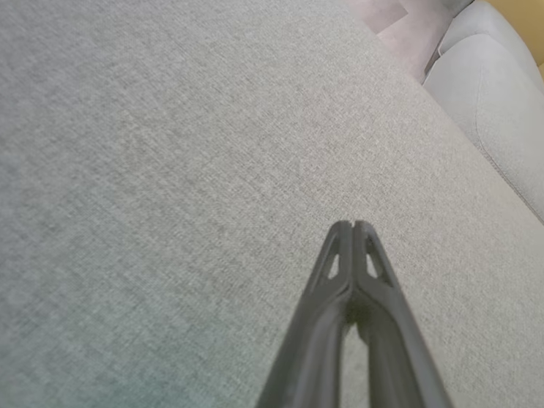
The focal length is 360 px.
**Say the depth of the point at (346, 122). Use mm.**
222 millimetres

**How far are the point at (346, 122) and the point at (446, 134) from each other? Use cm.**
15.3 centimetres

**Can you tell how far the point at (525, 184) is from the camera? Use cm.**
54.2 centimetres

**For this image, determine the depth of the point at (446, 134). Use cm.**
31.8 centimetres

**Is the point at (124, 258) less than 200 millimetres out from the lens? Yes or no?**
yes

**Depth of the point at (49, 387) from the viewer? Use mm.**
106 millimetres

